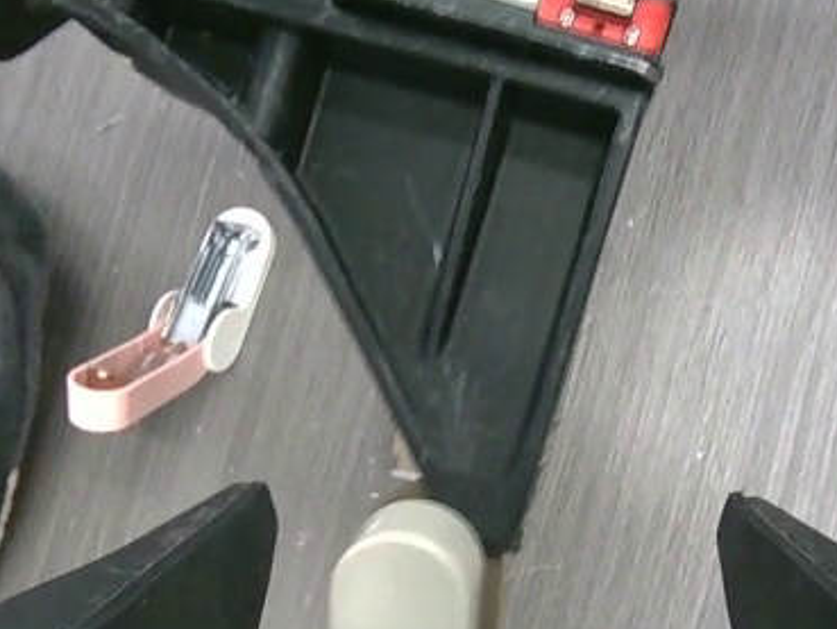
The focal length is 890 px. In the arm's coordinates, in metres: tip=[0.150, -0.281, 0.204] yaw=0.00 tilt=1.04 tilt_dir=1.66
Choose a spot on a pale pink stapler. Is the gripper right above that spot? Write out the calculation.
Pale pink stapler: pixel (196, 332)
Going straight down, the gripper lands at: (498, 505)
Offset right in the image ~ -0.143 m
Offset up in the image ~ 0.071 m
Image right, in the arm's axes = (cos(yaw), sin(yaw)) = (cos(0.00), sin(0.00)) = (1.000, 0.000)
Image up, in the arm's axes = (-sin(yaw), cos(yaw)) = (0.000, 1.000)
Move = offset right * image right + offset up * image up = -0.143 * (1.000, 0.000) + 0.071 * (0.000, 1.000) = (-0.143, 0.071) m
Goal = tip + move = (0.150, -0.281) + (-0.143, 0.071) = (0.007, -0.210) m
Distance to move = sqrt((-0.143)**2 + 0.071**2) = 0.160 m
Lined up (within 0.02 m)? 0.160 >= 0.02, so no
